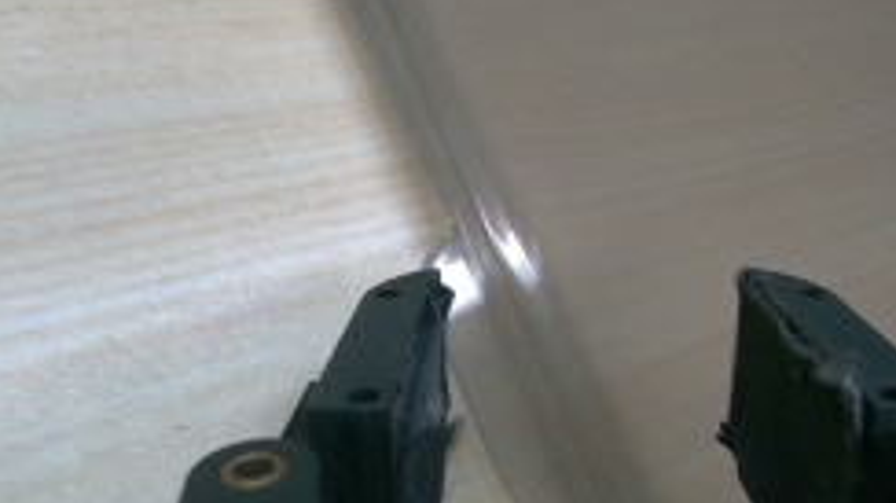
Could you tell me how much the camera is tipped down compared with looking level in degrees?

58

